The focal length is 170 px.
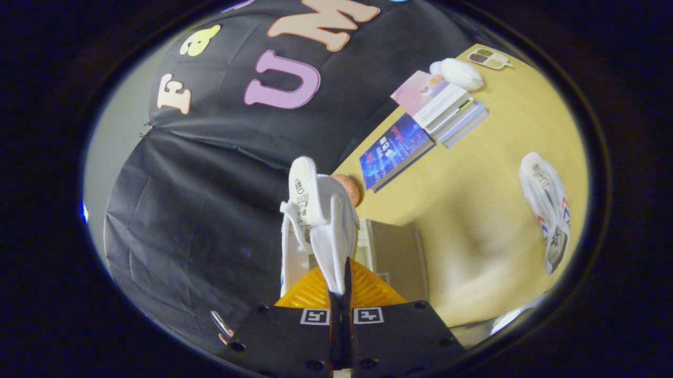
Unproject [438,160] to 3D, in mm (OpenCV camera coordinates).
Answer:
(250, -102, 384)

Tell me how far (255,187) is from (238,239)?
31.5 cm

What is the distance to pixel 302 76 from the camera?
0.510 metres

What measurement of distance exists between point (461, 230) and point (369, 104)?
0.650m

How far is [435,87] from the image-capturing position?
1.003ft

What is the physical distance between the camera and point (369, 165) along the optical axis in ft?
1.868

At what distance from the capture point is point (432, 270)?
30.6cm

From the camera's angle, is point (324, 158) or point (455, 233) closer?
point (455, 233)

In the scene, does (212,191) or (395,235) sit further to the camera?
(212,191)

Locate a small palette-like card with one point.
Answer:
(490, 59)

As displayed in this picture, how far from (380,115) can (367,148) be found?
19.9 cm

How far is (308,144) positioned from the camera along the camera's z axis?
832 millimetres

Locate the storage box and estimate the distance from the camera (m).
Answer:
(397, 257), 0.289 m

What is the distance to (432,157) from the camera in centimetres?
40.1

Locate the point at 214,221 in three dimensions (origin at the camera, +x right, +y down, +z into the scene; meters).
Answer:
(-0.595, 0.142, 0.647)

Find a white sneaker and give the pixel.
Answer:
[318,220]

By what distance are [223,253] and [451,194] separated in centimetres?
88.8

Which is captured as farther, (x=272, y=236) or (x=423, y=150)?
(x=272, y=236)

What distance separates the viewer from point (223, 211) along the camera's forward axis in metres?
0.690

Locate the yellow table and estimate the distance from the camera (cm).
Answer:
(473, 210), 27.5 cm

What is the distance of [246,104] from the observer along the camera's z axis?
1.925 ft
